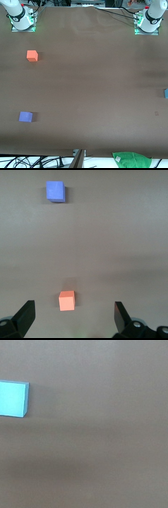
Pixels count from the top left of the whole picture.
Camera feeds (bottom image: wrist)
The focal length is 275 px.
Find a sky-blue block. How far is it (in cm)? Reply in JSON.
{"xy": [10, 398], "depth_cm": 48.2}
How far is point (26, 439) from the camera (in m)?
0.56
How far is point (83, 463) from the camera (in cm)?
57.8
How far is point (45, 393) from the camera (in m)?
0.55
